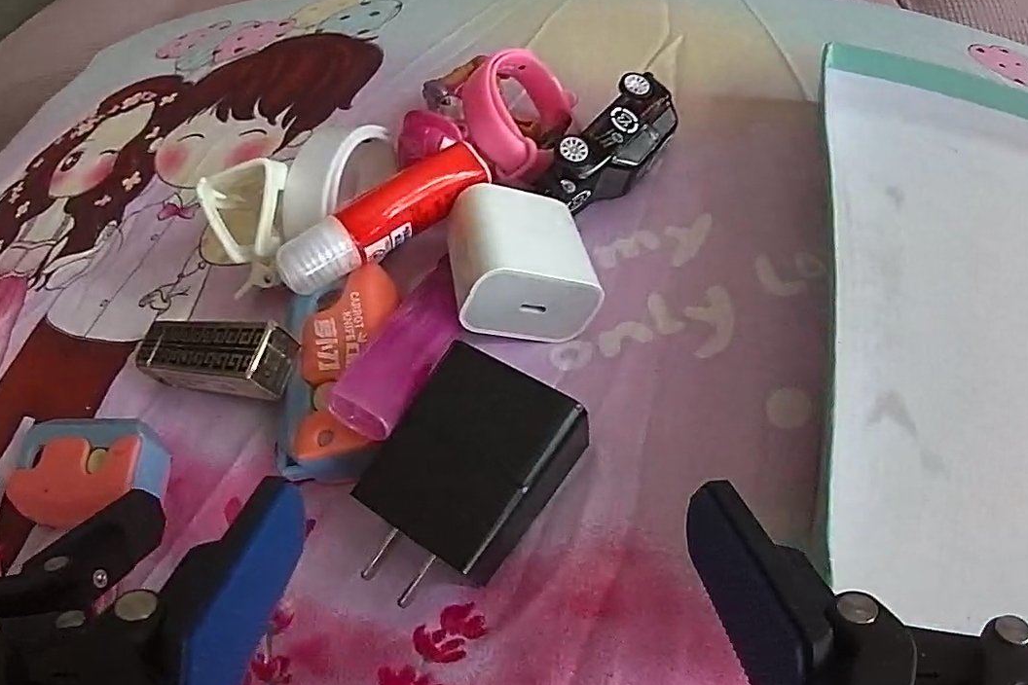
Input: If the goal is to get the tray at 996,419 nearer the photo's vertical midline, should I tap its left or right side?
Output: right
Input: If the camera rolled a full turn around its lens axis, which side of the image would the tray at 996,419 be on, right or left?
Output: right
